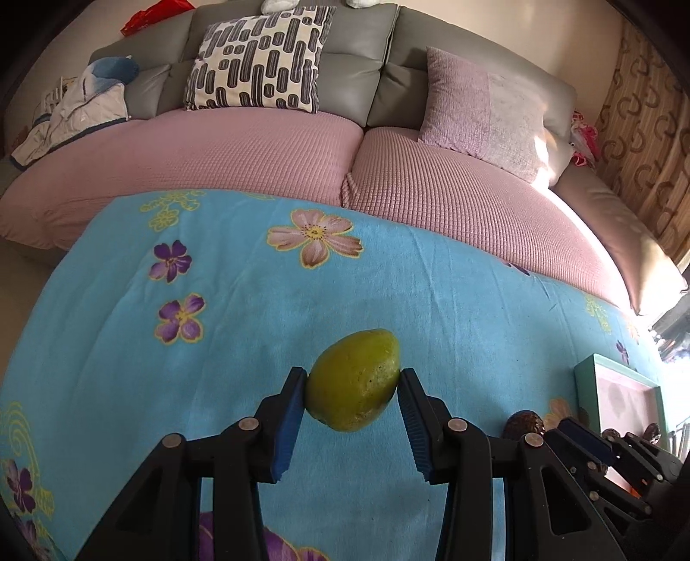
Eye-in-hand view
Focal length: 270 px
If the only one of the dark wrinkled fruit seen at (x=525, y=421) and the green fruit seen at (x=353, y=378) left unmoved is the one nearest the lens, is the green fruit seen at (x=353, y=378) left unmoved?
yes
Picture this frame reflected across its horizontal center line. On which side of the green fruit seen at (x=353, y=378), left or right, does the dark wrinkled fruit seen at (x=525, y=421) land?
right
If a cursor that belongs on the dark wrinkled fruit seen at (x=525, y=421) sat on the green fruit seen at (x=353, y=378) instead, which way would it be off, right or left?
left
With only the camera's flash lighting them and equally reflective surfaces, which should I tell someone will look brighter, the dark wrinkled fruit seen at (x=525, y=421) or the green fruit seen at (x=353, y=378)?
the green fruit
Turning the picture 90 degrees anticlockwise into portrait, which half would hold the blue flowered cloth seen at (x=180, y=312), the bottom or top?
bottom
Where should a robot be, right or left of the blue flowered cloth seen at (x=180, y=312), to pull it away from the side edge of the picture it's nearest?
right
